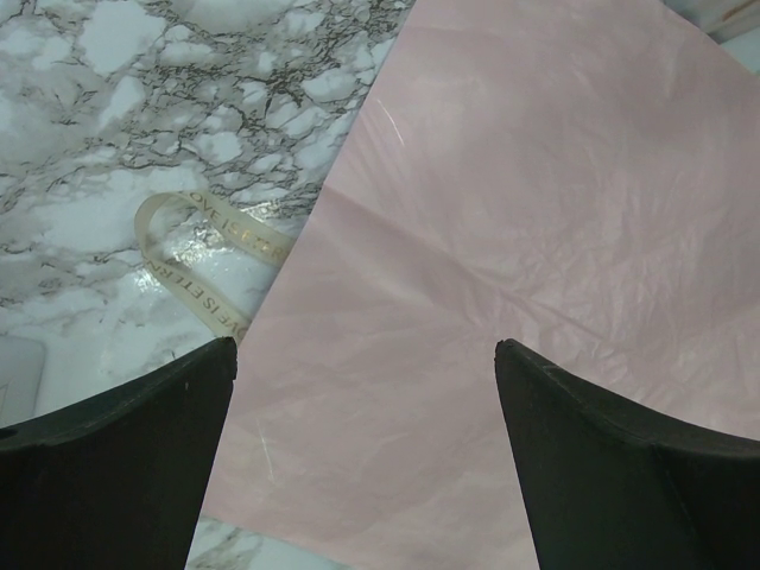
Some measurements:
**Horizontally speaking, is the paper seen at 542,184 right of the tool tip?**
Yep

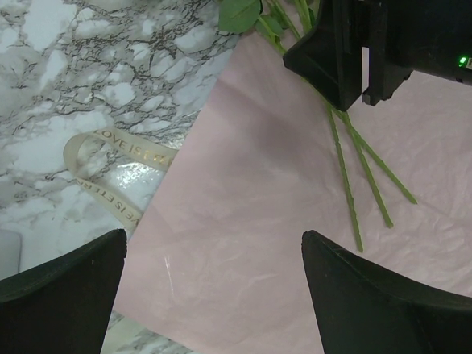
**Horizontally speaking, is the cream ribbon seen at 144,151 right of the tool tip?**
Nope

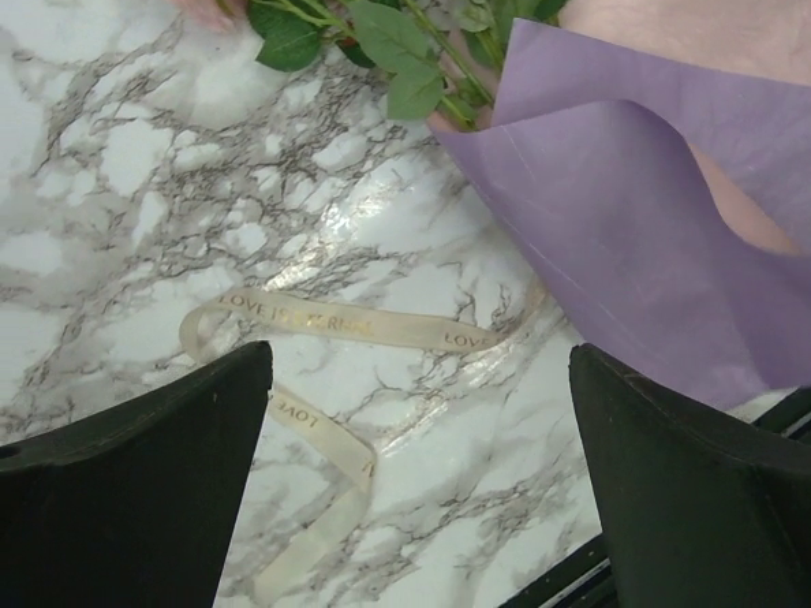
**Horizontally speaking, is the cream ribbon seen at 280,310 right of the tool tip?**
Nope

